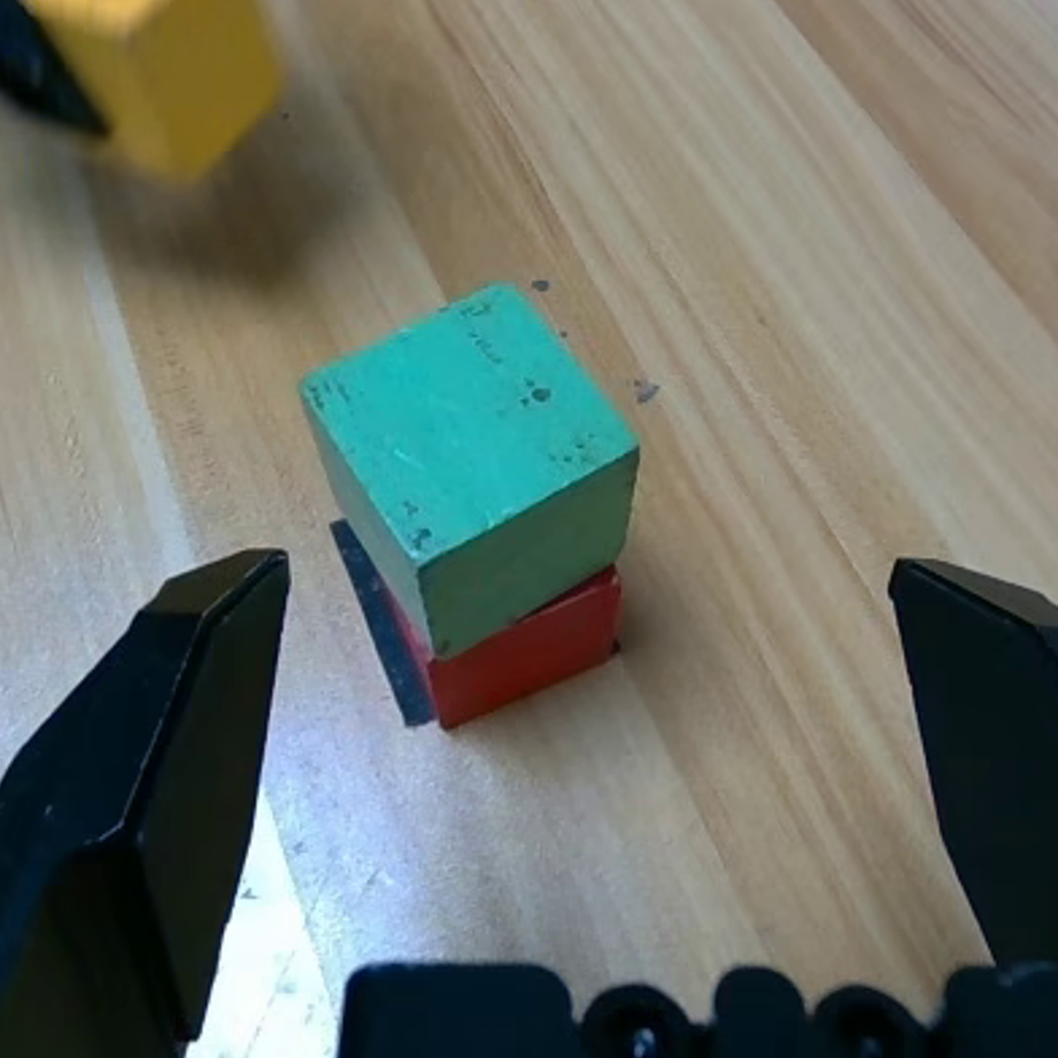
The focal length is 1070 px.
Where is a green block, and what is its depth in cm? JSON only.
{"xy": [476, 452], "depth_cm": 16.9}
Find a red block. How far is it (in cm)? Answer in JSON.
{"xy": [560, 641], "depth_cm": 21.0}
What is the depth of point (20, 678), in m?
0.229
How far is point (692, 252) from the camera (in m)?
0.288
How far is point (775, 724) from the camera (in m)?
0.223
